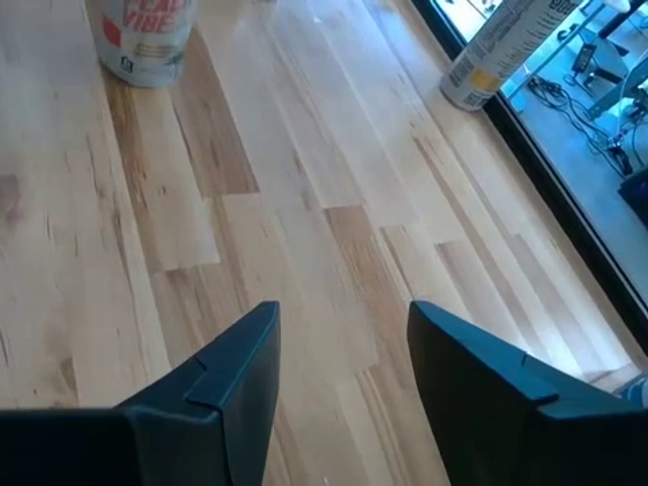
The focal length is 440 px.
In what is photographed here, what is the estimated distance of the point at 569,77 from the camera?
3.103 metres

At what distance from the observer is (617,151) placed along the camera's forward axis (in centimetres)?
276.8

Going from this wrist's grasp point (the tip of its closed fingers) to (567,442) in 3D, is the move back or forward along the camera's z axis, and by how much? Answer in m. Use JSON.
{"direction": "back", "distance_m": 0.057}

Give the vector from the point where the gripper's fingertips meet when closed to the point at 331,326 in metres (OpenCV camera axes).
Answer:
(-0.002, 0.035, 0.171)

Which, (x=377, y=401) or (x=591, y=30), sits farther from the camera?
(x=591, y=30)

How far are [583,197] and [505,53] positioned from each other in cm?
227.1

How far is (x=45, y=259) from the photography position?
0.225 meters

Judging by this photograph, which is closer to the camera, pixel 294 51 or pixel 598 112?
pixel 294 51

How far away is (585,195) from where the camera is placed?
7.769ft

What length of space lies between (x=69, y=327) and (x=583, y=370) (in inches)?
14.77

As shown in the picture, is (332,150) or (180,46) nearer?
(180,46)

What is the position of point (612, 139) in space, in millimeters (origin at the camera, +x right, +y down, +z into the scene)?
(1828, -656, 2827)

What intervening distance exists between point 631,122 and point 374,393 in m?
3.468

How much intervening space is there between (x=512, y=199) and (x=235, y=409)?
1.433ft

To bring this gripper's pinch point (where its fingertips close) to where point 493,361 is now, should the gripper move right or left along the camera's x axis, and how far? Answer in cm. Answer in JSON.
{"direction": "right", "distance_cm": 2.1}

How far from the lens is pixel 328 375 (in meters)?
0.263

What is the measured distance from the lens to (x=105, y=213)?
9.94 inches

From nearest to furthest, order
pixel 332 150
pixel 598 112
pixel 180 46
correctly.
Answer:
pixel 180 46, pixel 332 150, pixel 598 112

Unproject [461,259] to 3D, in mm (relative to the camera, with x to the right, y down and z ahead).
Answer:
(113, 14, 367)

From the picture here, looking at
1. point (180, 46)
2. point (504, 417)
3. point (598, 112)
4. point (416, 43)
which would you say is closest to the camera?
point (504, 417)

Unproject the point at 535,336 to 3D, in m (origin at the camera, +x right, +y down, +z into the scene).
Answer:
(0.170, 0.076, 0.358)

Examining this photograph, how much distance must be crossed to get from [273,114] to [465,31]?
347 millimetres

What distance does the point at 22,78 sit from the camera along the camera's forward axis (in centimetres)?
27.3

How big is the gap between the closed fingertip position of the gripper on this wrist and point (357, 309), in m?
0.189

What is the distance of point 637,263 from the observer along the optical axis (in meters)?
2.257

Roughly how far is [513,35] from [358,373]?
0.350 metres

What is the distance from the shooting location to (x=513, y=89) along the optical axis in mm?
2554
